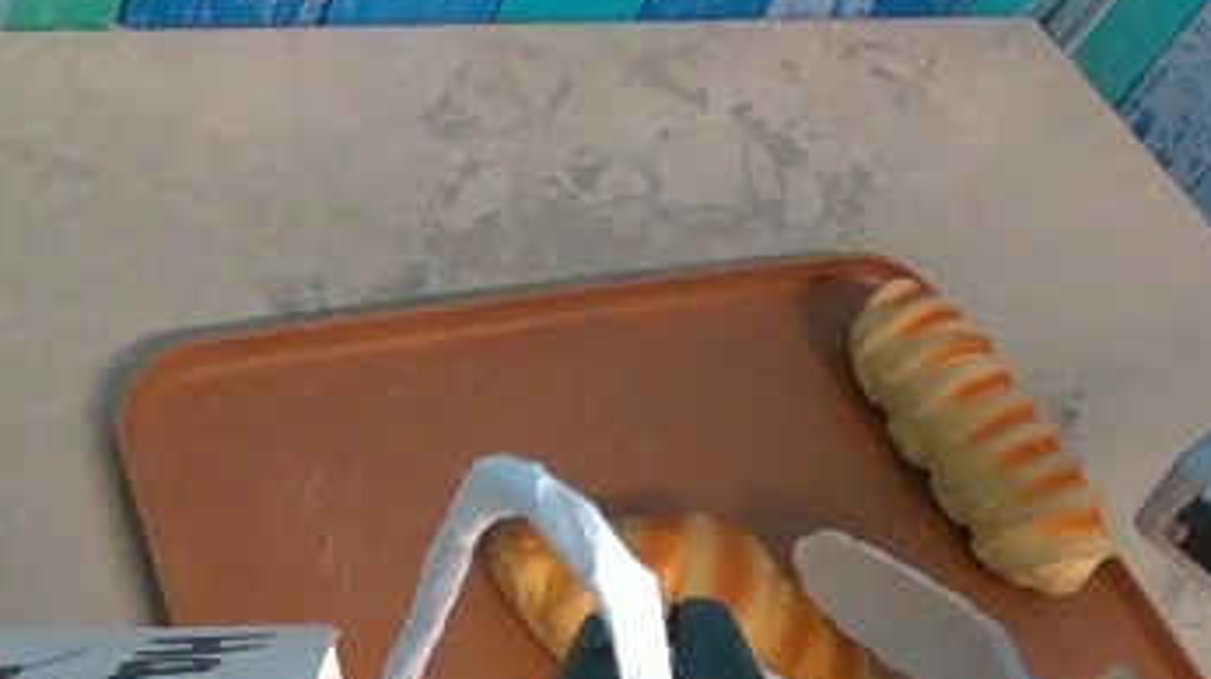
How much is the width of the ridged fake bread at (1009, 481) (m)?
0.053 m
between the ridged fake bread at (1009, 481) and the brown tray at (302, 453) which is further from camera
the ridged fake bread
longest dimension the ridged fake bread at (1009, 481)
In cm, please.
14.3 cm
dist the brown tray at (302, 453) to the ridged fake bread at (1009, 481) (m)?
0.275 m
